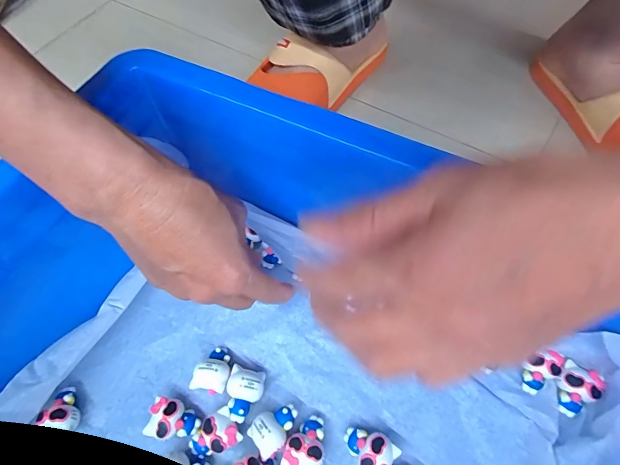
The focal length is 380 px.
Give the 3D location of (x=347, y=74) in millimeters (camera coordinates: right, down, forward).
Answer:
(39, -167, 400)

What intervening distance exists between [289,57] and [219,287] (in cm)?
26.7

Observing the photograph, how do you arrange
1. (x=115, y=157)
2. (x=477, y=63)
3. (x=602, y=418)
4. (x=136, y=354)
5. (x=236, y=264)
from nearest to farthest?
1. (x=115, y=157)
2. (x=236, y=264)
3. (x=602, y=418)
4. (x=136, y=354)
5. (x=477, y=63)

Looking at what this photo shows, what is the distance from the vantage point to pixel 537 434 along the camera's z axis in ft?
0.83

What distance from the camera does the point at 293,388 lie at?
0.28m

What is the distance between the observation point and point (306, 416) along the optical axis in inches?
10.64

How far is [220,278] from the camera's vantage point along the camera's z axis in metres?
0.21

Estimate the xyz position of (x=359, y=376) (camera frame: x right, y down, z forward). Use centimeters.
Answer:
(3.8, 10.8, 28.4)

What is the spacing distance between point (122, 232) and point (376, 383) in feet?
0.67

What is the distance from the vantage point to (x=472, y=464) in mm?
254

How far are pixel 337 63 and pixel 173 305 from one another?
27.9 centimetres

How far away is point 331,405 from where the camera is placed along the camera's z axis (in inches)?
10.77

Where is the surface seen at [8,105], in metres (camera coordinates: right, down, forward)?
(-0.128, -0.054, 0.160)

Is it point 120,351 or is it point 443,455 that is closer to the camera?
point 443,455

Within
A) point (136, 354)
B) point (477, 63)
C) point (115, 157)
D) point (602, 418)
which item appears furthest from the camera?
point (477, 63)

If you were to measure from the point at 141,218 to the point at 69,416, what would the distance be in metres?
0.18

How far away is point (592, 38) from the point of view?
0.33m

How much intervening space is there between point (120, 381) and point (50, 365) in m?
0.05

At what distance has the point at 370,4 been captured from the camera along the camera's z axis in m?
0.29

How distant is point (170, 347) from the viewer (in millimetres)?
298

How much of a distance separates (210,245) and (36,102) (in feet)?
0.33

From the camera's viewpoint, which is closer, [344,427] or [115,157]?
[115,157]

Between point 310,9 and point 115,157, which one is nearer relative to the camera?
point 115,157
